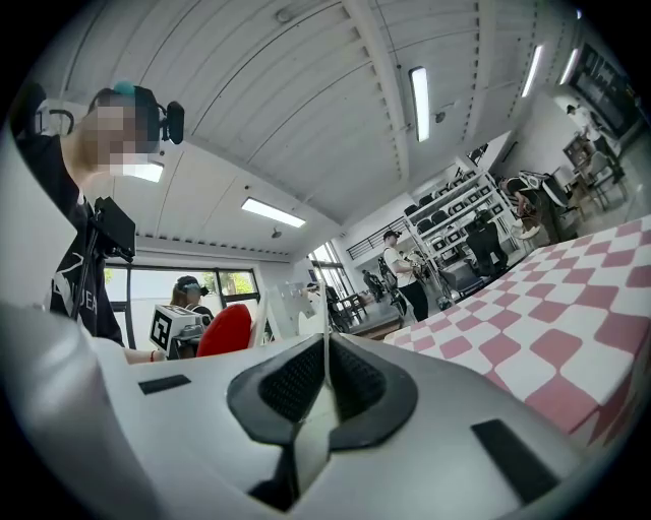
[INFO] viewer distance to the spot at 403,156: 2.4 m
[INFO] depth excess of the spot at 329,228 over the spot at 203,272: 1.4 m
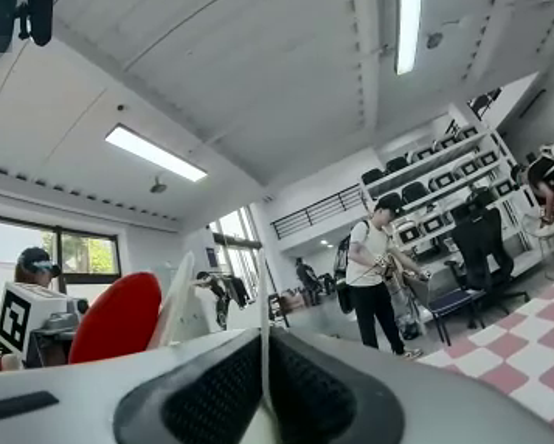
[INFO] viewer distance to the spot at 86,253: 2.8 m
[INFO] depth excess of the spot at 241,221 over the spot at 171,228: 0.9 m
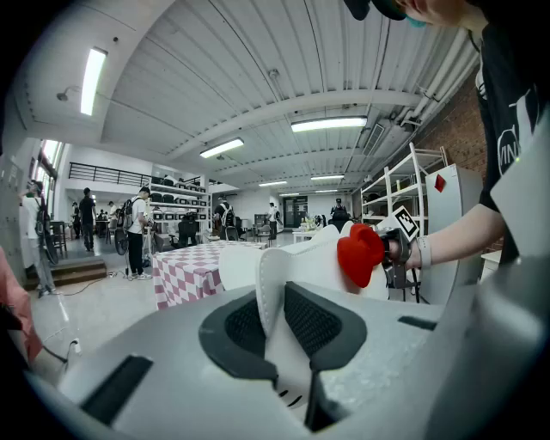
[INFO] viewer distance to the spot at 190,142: 2.5 m
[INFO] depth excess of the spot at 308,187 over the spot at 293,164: 1.1 m
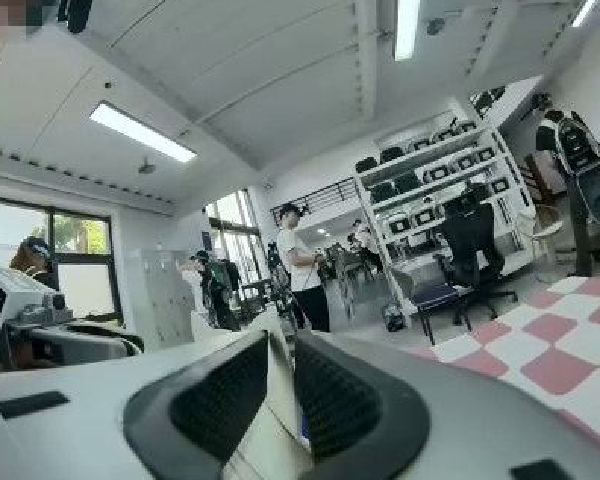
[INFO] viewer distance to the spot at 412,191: 2.6 m
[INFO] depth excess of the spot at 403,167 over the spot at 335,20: 1.3 m
